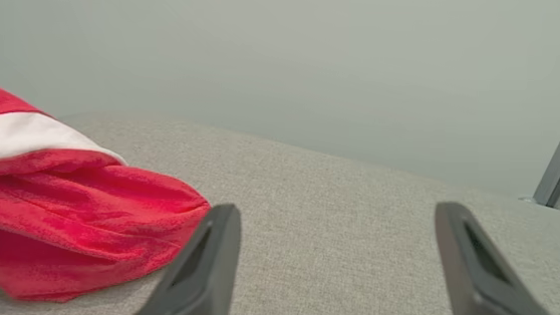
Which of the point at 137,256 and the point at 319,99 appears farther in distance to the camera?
the point at 319,99

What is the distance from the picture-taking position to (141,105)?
83.6 centimetres

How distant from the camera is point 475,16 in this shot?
2.210 ft

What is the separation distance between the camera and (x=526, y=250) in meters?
0.388

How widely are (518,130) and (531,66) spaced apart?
0.102m

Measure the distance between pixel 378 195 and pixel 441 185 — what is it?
0.092 metres

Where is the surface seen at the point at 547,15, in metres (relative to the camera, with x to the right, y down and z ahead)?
(0.371, -0.200, 0.652)

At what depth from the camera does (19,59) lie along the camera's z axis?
0.844m

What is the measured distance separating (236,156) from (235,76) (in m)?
0.333

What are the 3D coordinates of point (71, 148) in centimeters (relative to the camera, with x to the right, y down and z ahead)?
(-10.8, -0.4, 27.6)

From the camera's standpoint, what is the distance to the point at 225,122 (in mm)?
822

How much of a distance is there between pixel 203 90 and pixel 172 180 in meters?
0.494

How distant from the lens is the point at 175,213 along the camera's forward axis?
31.2cm

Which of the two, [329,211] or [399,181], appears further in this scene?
[399,181]

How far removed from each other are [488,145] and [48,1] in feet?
2.309

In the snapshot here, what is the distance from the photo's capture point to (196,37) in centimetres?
77.0

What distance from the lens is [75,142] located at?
0.283m

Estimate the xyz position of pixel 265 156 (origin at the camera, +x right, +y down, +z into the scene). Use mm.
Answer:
(-13, 0, 486)

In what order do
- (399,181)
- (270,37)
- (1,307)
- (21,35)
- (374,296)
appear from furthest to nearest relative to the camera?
(21,35) > (270,37) > (399,181) > (374,296) > (1,307)

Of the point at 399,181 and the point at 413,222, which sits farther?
the point at 399,181

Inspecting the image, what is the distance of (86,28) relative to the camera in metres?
0.798

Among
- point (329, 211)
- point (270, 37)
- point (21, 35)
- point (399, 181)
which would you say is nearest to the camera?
point (329, 211)

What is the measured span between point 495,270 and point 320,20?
26.69 inches
